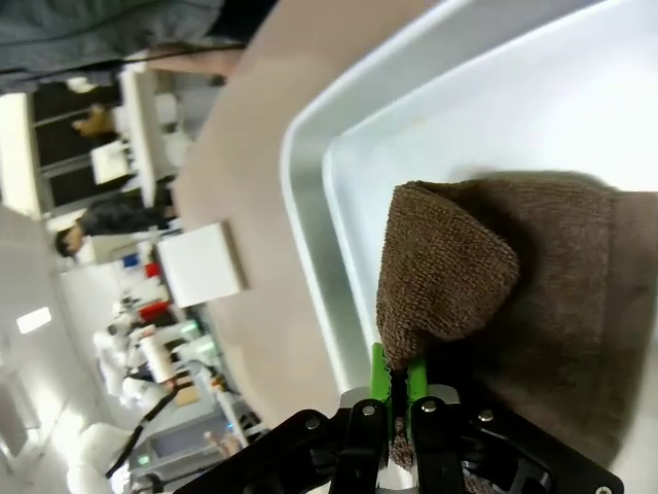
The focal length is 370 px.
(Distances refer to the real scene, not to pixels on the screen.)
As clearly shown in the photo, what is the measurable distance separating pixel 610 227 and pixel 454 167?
77 millimetres

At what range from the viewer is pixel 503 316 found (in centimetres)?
13.0

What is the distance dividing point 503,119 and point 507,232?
0.148 ft

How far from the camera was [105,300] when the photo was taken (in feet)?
14.743

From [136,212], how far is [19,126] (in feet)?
13.110

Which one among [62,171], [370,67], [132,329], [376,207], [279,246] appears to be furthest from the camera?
[62,171]

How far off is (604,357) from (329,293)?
0.608 ft

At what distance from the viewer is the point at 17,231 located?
345.4cm

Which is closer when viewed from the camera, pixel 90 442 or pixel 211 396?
pixel 90 442

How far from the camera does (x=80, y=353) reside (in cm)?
427.5

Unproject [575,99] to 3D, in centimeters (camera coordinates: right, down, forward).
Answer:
(8.6, -5.4, 9.9)

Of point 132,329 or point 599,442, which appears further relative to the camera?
point 132,329

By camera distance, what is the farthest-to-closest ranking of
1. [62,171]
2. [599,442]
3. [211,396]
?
[62,171] > [211,396] > [599,442]

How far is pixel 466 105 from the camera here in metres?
0.141

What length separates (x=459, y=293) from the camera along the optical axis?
11.6cm

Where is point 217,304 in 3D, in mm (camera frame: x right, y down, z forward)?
(-232, 101, 796)

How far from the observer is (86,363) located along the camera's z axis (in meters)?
4.307

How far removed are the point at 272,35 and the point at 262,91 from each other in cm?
5.5

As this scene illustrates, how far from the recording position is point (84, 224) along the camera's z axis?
6.868 ft

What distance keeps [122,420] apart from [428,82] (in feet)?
18.649

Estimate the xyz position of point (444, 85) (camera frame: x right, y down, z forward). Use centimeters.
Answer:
(5.3, -7.5, 14.7)

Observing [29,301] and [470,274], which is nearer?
[470,274]

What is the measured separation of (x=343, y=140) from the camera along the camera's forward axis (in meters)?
0.220
